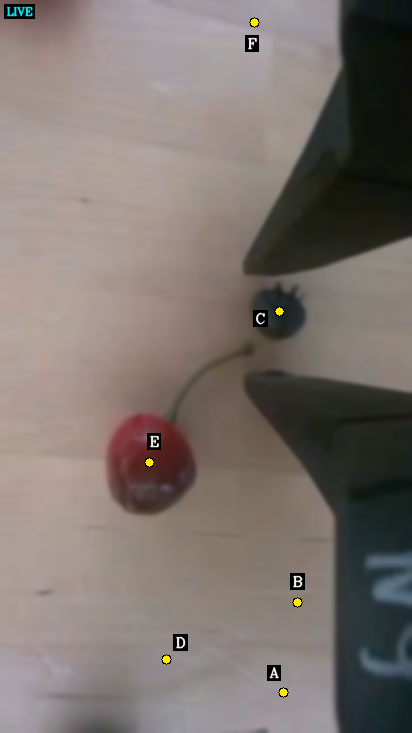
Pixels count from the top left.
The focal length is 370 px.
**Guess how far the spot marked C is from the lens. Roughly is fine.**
11 cm.

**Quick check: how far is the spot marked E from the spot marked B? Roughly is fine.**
6 cm.

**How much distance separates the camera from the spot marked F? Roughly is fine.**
12 cm.

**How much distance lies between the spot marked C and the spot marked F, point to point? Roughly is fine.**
10 cm.

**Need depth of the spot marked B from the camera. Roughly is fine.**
10 cm.

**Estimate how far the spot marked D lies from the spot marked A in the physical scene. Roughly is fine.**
3 cm.

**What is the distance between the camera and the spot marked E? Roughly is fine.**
8 cm.

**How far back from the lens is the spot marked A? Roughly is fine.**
10 cm.

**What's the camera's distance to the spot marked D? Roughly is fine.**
9 cm.

